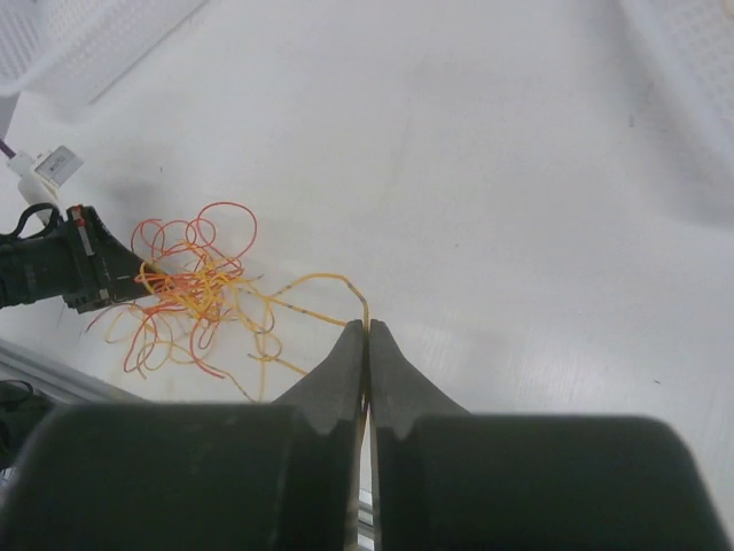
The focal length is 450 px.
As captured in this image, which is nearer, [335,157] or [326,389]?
[326,389]

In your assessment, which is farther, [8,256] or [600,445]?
[8,256]

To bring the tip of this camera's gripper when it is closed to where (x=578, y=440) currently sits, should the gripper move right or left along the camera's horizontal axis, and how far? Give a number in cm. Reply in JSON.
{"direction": "right", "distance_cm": 1.7}

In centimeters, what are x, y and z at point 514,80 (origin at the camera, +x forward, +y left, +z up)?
(46.7, -15.4, 21.1)

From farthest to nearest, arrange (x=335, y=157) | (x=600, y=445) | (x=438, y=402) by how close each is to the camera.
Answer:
(x=335, y=157)
(x=438, y=402)
(x=600, y=445)

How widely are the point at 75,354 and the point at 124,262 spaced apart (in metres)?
0.19

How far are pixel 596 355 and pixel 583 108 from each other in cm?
24.4

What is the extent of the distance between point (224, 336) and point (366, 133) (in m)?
0.28

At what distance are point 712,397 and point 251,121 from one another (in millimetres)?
552

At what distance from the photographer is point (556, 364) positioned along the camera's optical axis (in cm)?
41.4

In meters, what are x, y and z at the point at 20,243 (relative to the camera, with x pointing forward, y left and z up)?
(0.398, 0.313, 0.034)

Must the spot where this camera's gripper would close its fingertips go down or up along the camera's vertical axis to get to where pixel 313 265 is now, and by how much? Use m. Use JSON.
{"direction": "up", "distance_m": 0.035}

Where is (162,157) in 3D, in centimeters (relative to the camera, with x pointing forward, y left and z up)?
(57.1, 26.5, 15.9)

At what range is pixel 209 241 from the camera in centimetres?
53.2

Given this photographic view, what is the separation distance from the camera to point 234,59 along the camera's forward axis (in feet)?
1.85

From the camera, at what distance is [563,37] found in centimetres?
46.1

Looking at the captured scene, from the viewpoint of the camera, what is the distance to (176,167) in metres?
0.56

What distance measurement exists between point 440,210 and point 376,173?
83 mm

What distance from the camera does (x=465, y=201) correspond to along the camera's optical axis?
46.0cm

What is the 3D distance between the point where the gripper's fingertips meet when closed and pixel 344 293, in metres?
0.33

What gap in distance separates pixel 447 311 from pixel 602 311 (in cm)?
14.2

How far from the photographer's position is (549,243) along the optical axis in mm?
433

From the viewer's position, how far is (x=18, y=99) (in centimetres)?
65.8

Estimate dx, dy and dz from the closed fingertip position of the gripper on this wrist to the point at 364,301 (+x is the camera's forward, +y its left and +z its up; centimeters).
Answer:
(32.1, 0.3, -0.3)

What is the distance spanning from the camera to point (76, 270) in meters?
0.42

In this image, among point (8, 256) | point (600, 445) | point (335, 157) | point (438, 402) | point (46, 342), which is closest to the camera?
point (600, 445)
